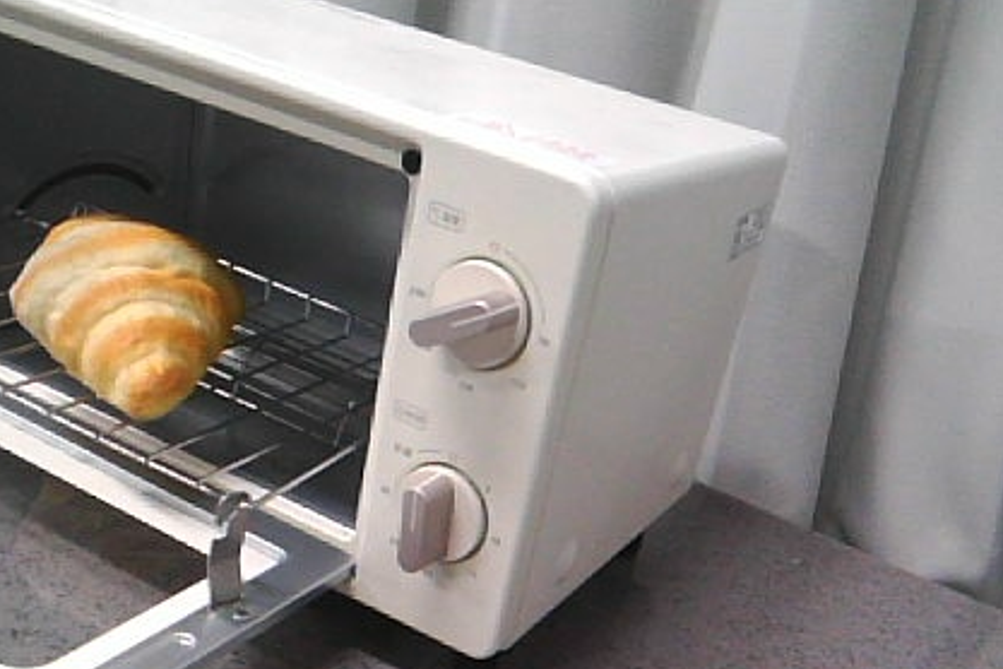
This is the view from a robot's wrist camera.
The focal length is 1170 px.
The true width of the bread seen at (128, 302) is 81 mm.
